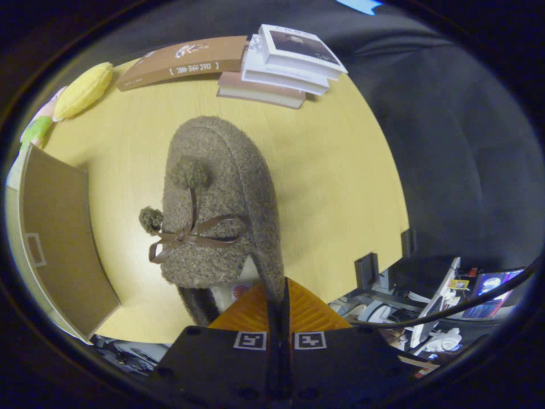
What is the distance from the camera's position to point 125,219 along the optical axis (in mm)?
216

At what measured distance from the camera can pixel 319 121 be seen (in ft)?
1.137

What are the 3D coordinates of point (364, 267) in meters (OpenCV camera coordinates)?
(0.184, 0.145, 0.322)

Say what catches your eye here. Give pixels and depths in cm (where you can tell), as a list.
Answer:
- lit screen [488, 285]
- yellow plush toy [83, 90]
- pale wooden table [335, 171]: 33.8 cm

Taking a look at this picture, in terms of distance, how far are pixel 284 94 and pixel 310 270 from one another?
0.370 metres

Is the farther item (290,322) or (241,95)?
(241,95)

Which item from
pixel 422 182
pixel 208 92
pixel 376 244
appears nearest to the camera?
pixel 208 92

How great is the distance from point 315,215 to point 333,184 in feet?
0.253

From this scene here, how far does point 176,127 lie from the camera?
25.9 centimetres

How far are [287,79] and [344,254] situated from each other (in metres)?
0.393

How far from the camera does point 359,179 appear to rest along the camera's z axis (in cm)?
35.6

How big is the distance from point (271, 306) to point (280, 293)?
0.014 meters

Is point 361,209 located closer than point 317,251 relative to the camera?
No

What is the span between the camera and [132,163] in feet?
0.750

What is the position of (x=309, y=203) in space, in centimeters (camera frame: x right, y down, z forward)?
(6.3, -0.2, 31.2)

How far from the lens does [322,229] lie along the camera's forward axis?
1.027ft

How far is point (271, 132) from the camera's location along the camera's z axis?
309mm

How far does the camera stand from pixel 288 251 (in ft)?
0.944
